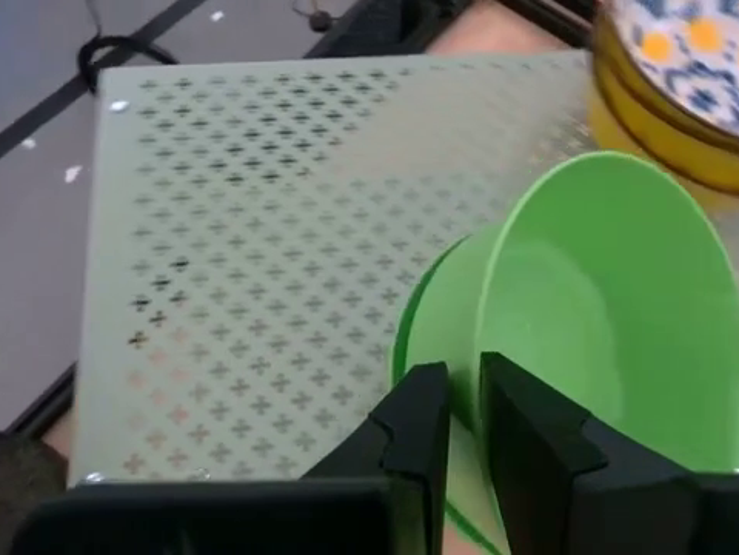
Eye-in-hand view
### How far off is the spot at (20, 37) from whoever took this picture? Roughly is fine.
143 centimeters.

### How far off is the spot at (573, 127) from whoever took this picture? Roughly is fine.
25 centimeters.

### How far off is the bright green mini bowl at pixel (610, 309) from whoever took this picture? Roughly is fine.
16 centimeters.

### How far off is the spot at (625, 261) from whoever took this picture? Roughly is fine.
16 centimeters.

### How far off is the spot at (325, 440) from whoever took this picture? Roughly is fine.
19 centimeters.

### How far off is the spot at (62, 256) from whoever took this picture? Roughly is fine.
123 centimeters.

